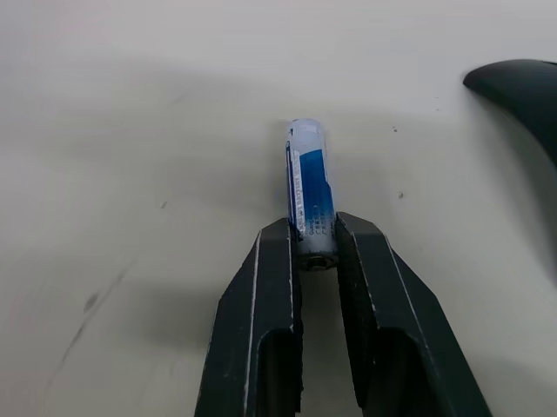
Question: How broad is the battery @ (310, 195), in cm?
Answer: 1.2cm.

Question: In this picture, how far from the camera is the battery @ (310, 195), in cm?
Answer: 9.9cm.

